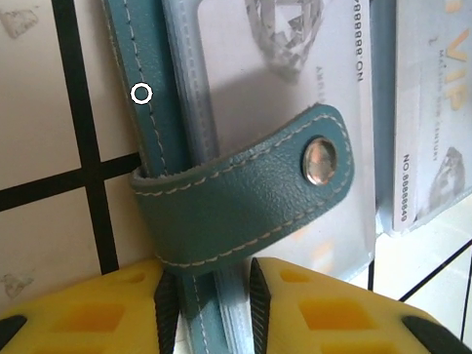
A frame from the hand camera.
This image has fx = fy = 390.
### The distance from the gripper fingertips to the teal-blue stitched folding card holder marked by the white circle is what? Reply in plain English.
Close to 4.9cm.

